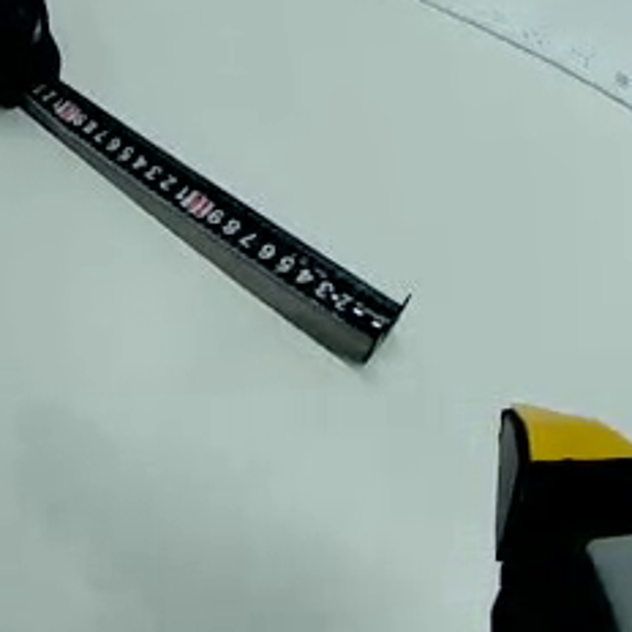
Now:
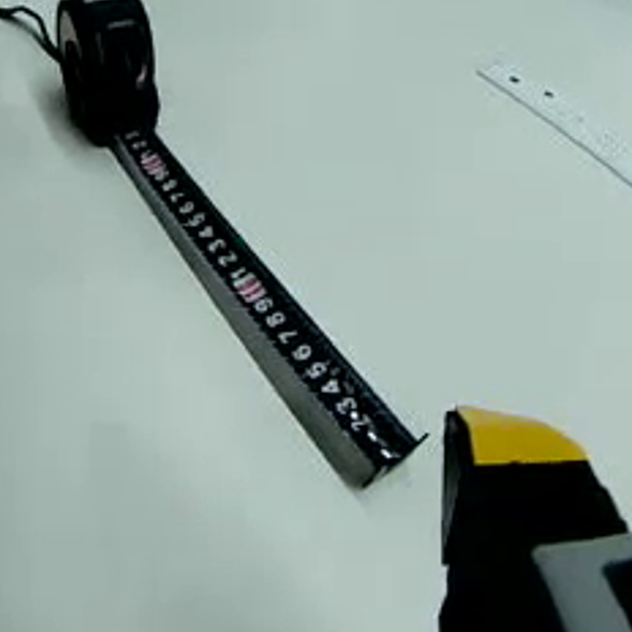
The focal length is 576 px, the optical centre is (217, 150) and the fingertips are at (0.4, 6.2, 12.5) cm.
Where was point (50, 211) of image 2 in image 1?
out of view
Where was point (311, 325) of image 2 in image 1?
[269, 224]
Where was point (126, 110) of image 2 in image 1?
[28, 66]
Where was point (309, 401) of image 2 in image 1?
[288, 294]
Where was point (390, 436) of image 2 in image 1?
[376, 307]
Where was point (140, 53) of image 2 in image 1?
[32, 6]
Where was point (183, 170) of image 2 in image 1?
[100, 109]
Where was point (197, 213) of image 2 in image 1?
[125, 147]
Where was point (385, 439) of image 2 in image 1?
[372, 311]
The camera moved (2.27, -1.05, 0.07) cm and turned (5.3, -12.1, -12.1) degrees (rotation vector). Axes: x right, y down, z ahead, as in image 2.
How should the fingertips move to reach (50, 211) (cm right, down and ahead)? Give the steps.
In image 1: out of view, so can't triangulate
Depth by eye ≈ 29.6 cm
Right of the camera ≈ -8.9 cm
Down from the camera ≈ 3.2 cm
From the fingertips = (right, down, depth) − fingertips = (-8.9, 3.2, 29.6) − (0.4, 6.2, 12.5) = (-9.3, -3.0, 17.1) cm
Is that point where the fingertips would close? no
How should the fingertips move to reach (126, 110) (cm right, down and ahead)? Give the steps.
In image 1: (28, 66)
Lens distortion: too large to triangulate
Depth by eye ≈ 33.4 cm
Right of the camera = (x − centre x) × depth ÷ focal length = (126 − 217) × 33.4 ÷ 576 = -5.3 cm
Down from the camera = (y − centre y) × depth ÷ focal length = (110 − 150) × 33.4 ÷ 576 = -2.3 cm
From the fingertips = (right, down, depth) − fingertips = (-5.3, -2.3, 33.4) − (0.4, 6.2, 12.5) = (-5.7, -8.5, 20.9) cm
Is that point where the fingertips would close? no
